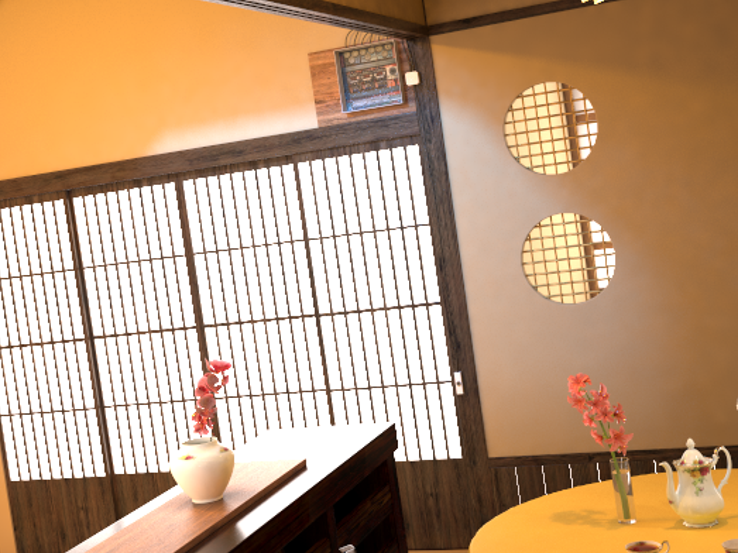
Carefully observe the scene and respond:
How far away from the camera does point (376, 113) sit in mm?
5970

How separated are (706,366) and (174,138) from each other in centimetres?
278

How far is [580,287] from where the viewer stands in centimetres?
957

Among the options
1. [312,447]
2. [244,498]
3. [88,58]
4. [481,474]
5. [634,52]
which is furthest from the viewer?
[88,58]

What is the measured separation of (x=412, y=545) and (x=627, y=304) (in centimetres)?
159

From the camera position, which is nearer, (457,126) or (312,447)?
(312,447)

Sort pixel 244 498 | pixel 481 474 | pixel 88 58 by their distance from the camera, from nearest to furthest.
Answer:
pixel 244 498, pixel 481 474, pixel 88 58

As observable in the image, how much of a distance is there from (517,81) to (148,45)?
1.90 metres

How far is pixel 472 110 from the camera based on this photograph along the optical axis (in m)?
5.83

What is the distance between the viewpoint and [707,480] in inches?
146

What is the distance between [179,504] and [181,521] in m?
0.19

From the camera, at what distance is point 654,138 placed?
560cm

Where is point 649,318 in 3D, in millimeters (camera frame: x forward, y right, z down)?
(5703, 1242, 183)

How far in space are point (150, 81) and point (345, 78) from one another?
1.06 metres

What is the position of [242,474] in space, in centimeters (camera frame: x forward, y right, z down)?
(382, -39, 61)

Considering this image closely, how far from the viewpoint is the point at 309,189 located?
8159mm

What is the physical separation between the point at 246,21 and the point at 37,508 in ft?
9.61

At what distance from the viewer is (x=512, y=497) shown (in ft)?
19.6

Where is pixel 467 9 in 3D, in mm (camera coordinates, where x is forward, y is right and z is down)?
(5783, 451, -1230)

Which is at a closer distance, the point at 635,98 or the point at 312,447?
the point at 312,447

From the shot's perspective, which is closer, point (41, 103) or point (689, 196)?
point (689, 196)

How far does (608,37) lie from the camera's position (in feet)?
18.4

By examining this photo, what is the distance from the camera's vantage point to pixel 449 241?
5.93m
